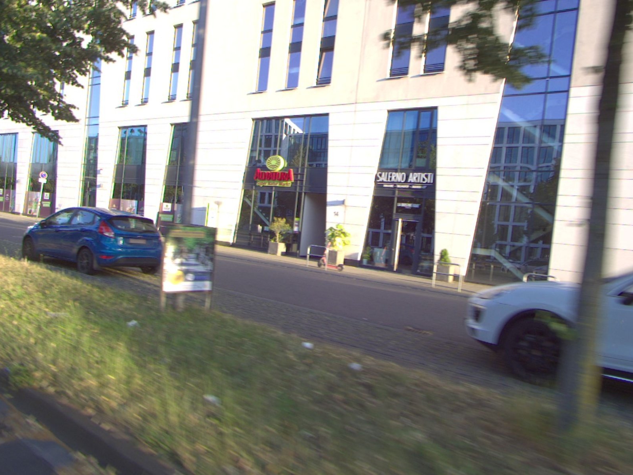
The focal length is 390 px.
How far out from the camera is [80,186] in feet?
101

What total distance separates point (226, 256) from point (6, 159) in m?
32.3

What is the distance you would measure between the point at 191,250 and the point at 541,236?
1315cm

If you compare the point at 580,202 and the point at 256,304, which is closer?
the point at 256,304

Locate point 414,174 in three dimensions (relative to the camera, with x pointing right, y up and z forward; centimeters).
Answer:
(419, 258, 1653)

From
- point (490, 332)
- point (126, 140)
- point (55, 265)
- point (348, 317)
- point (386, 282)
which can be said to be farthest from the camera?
point (126, 140)

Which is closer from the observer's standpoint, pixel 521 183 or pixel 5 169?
pixel 521 183

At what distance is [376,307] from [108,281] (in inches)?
215

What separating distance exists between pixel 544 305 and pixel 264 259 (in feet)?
44.7

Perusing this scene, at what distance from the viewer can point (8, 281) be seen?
6.43m

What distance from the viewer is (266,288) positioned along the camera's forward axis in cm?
989

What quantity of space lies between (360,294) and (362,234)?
24.7 ft

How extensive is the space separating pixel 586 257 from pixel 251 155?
806 inches

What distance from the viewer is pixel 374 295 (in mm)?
10381

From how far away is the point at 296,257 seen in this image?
19.5 metres

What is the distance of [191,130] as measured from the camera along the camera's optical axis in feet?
17.7

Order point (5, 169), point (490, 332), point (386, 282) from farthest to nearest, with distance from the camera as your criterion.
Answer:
point (5, 169)
point (386, 282)
point (490, 332)

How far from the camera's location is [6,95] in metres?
7.59

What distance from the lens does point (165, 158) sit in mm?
25342

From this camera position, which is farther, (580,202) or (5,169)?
(5,169)

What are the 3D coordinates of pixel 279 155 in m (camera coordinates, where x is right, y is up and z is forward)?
(-1.91, 4.10, 20.71)

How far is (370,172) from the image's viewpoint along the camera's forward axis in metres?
17.6

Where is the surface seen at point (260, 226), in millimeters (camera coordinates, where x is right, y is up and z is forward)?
(-3533, 683, 25221)
